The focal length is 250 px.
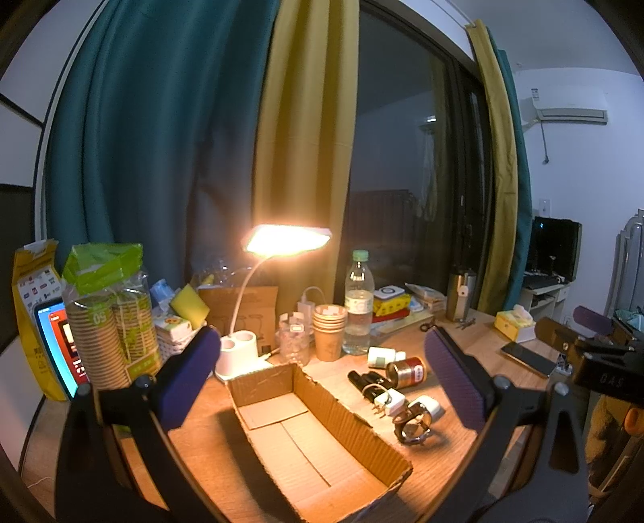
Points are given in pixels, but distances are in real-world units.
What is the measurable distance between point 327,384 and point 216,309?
0.255 meters

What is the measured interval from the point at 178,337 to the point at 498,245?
4.541 ft

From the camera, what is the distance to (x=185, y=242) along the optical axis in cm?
50.1

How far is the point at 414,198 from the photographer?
1.087m

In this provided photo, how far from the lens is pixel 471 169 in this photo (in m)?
1.114

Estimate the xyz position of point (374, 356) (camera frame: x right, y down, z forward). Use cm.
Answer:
(11.1, 19.5, 46.3)

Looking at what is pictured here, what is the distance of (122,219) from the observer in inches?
16.26

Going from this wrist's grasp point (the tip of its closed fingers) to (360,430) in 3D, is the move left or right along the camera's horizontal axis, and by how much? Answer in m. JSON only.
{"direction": "right", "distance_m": 0.051}

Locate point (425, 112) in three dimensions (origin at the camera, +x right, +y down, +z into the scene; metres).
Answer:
(0.588, -0.816, 1.096)

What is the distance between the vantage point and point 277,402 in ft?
1.171

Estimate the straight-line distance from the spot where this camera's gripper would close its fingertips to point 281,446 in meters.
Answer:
0.265

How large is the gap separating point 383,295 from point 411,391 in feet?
1.017

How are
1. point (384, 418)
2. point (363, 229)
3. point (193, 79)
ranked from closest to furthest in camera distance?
point (384, 418) → point (193, 79) → point (363, 229)

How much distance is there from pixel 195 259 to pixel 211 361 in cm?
47.8

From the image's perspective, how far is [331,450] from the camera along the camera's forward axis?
0.262 meters

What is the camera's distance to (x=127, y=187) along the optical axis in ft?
1.315

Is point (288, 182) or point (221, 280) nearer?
point (221, 280)

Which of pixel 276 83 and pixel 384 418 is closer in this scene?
pixel 384 418

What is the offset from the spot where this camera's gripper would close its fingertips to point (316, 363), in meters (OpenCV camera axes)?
(-0.006, 0.186, 0.362)

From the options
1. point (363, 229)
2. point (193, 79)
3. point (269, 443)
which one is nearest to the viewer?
point (269, 443)

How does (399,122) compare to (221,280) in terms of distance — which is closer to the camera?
(221,280)

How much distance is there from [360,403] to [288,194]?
46.5 centimetres

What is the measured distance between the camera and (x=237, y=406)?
333 millimetres

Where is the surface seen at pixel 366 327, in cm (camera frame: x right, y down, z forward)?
(10.3, 14.7, 51.8)

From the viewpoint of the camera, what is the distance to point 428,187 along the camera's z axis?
1.183 metres

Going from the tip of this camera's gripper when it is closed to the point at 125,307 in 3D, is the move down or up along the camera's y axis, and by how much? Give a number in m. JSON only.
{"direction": "down", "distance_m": 0.026}

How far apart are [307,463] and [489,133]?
1.696 meters
